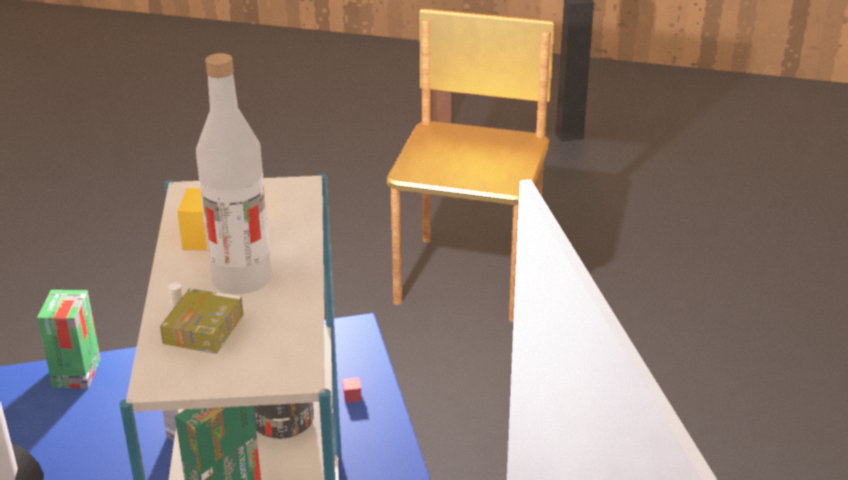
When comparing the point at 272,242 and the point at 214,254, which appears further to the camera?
the point at 272,242

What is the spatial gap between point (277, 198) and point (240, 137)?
30.0 centimetres

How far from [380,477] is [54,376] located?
0.643 metres

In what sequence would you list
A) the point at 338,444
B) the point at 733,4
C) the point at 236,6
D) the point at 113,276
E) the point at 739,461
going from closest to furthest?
the point at 338,444 < the point at 739,461 < the point at 113,276 < the point at 733,4 < the point at 236,6

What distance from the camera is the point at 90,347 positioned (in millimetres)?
2219

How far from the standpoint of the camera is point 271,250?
1.591 metres

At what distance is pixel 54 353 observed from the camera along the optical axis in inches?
85.40

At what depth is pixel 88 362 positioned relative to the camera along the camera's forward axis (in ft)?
7.244

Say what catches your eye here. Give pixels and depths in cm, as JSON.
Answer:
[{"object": "box", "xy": [202, 320], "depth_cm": 141.5}, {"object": "bottle", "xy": [232, 189], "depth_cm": 142.7}]

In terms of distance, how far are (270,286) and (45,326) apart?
78.3cm

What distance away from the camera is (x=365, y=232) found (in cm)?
426.6

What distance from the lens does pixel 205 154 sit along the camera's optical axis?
141.2 centimetres

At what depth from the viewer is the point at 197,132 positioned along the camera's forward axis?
16.088ft

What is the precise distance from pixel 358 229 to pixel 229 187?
2.859 metres

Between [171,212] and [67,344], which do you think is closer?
[171,212]

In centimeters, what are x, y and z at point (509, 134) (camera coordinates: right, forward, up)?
(27.5, 390.1, 34.0)

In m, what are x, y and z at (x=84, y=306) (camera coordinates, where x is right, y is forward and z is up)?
(-0.611, 2.180, -0.120)

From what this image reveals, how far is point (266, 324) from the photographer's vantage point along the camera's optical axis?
1.455 m
